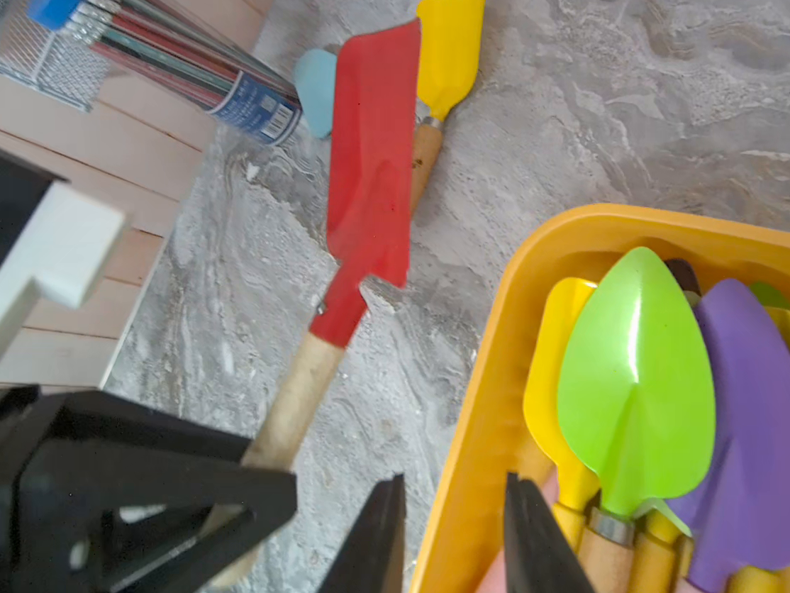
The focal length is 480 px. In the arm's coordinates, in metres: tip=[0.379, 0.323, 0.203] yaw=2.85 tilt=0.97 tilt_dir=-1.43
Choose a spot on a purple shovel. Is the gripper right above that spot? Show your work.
Purple shovel: pixel (748, 512)
Going straight down, the gripper lands at: (628, 470)
Error right in the image ≈ 0.043 m
Error up in the image ≈ -0.012 m
Image right, in the arm's axes = (cos(yaw), sin(yaw)) = (cos(2.85), sin(2.85)) = (-0.958, 0.287)
Image up, in the arm's axes = (-sin(yaw), cos(yaw)) = (-0.287, -0.958)
Move = error right · image right + error up · image up = 0.043 · (-0.958, 0.287) + (-0.012) · (-0.287, -0.958) = (-0.038, 0.024) m
Target = tip + move = (0.379, 0.323) + (-0.038, 0.024) = (0.341, 0.347) m
Length of the move = √((-0.038)² + 0.024²) = 0.045 m
Lined up (within 0.02 m)? 0.045 ≥ 0.02, so no
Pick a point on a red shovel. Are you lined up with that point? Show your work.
Red shovel: pixel (379, 59)
Going straight down, the gripper lands at: (628, 470)
Error right in the image ≈ -0.050 m
Error up in the image ≈ 0.140 m
Image right, in the arm's axes = (cos(yaw), sin(yaw)) = (cos(2.85), sin(2.85)) = (-0.958, 0.287)
Image up, in the arm's axes = (-sin(yaw), cos(yaw)) = (-0.287, -0.958)
Move = error right · image right + error up · image up = -0.050 · (-0.958, 0.287) + 0.140 · (-0.287, -0.958) = (0.008, -0.148) m
Target = tip + move = (0.379, 0.323) + (0.008, -0.148) = (0.387, 0.175) m
Length of the move = √(0.008² + (-0.148)²) = 0.148 m
Lined up (within 0.02 m)? 0.148 ≥ 0.02, so no
